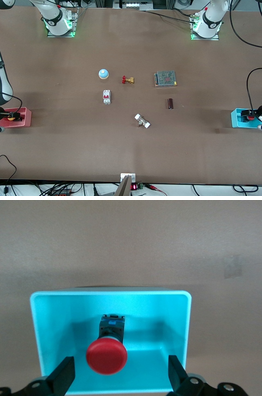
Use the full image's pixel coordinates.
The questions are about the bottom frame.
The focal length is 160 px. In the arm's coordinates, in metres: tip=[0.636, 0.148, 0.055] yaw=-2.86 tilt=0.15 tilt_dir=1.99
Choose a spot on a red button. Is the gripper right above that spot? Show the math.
Red button: pixel (106, 354)
Where the gripper would land: (122, 359)
Gap right in the image: about -0.014 m
Gap up in the image: about 0.013 m
Image right, in the arm's axes = (cos(yaw), sin(yaw)) = (cos(-2.86), sin(-2.86)) = (-0.961, -0.278)
Image up, in the arm's axes = (-sin(yaw), cos(yaw)) = (0.278, -0.961)
Move = gap right * image right + gap up * image up = -0.014 * (-0.961, -0.278) + 0.013 * (0.278, -0.961) = (0.017, -0.009) m
Target = tip + move = (0.636, 0.148) + (0.017, -0.009) = (0.653, 0.139) m
Distance to move = sqrt(0.017^2 + (-0.009)^2) = 0.019 m
Lined up (within 0.02 m)? 0.019 < 0.02, so yes
